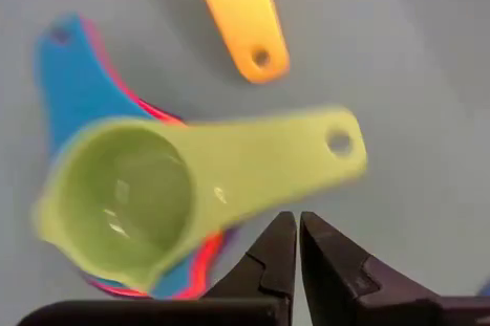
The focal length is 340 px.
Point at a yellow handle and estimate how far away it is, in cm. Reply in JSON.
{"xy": [241, 4], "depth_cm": 18.9}
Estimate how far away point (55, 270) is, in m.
0.218
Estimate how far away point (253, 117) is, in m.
0.205
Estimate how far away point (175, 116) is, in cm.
21.1
